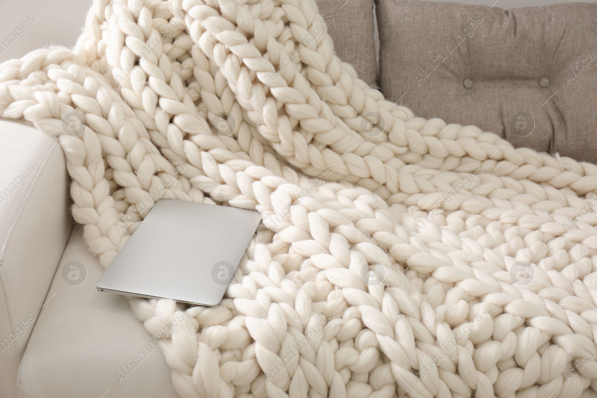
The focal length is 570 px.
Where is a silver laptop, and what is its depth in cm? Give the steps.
Pixel: (183, 253)
Opposite edges: (97, 285), (260, 221)
Apparent span = sqrt((260 - 97)^2 + (285 - 221)^2) = 175 px
Actual span ≈ 34.0 cm
Distance from the camera = focal length * actual span / apparent span = 570 * 34.0 / 175 = 110.7 cm
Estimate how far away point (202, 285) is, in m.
1.05
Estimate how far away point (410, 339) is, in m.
1.00
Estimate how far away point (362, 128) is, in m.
1.37
